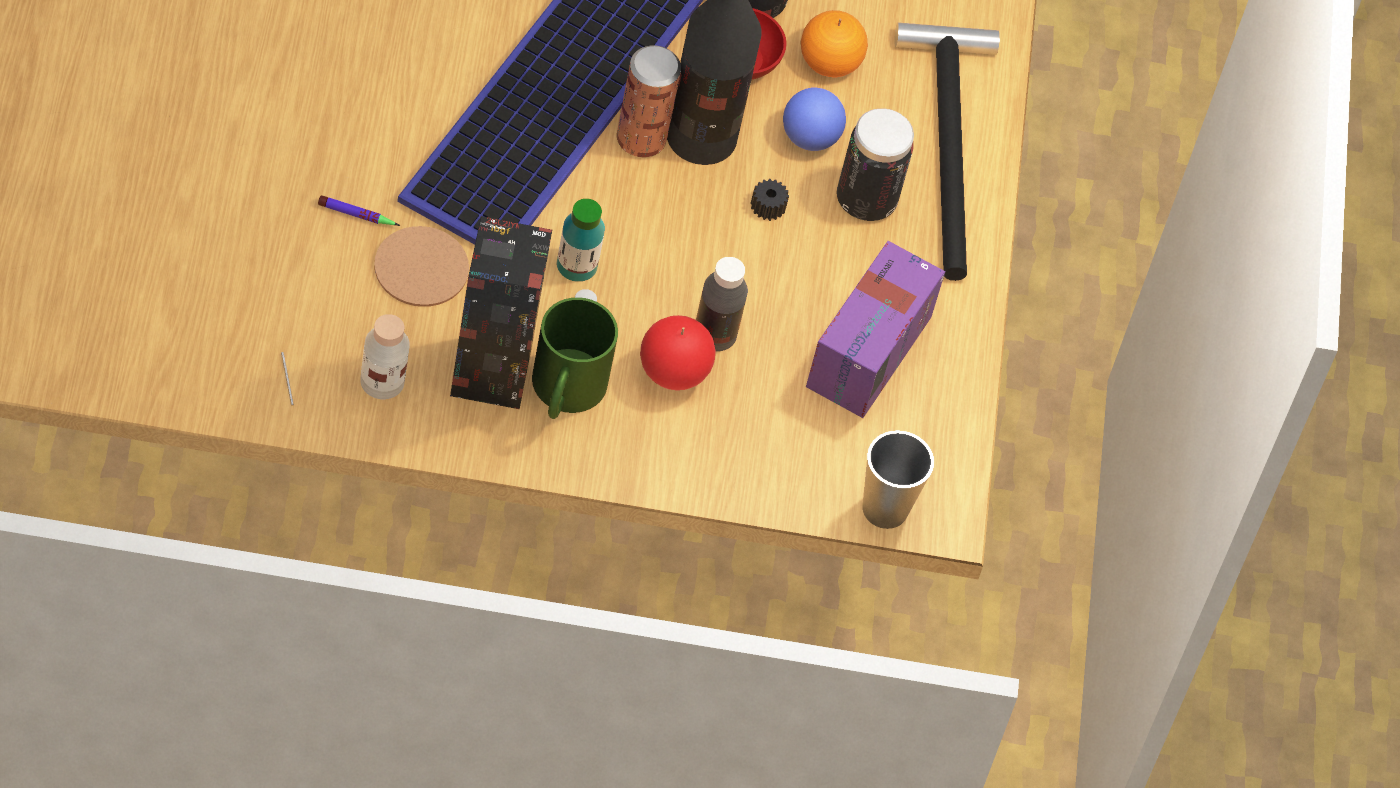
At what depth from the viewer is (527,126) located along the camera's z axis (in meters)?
4.877

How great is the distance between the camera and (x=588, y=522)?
5488mm

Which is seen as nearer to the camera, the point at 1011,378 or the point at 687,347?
the point at 687,347

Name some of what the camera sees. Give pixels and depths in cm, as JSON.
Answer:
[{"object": "gear", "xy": [769, 199], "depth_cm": 485.4}, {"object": "cup", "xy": [895, 477], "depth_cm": 468.4}]

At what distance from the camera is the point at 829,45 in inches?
194.04

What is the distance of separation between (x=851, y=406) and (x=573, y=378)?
29.6 cm

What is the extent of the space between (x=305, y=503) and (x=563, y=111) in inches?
30.49

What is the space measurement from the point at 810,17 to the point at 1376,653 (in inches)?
43.82

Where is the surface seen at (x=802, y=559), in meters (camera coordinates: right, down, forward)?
(0.121, 0.196, 5.498)

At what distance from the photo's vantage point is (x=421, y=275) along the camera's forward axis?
4770 millimetres

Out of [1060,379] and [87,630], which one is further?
[1060,379]

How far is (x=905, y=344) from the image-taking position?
4.758 m

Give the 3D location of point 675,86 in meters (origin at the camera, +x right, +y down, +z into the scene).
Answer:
(-0.025, -0.317, 4.800)

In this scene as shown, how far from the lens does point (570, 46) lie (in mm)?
4937

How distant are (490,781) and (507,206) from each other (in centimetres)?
63.2

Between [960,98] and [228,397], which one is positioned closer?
[228,397]

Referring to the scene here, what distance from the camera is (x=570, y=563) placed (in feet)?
17.894

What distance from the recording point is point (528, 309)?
14.931 ft
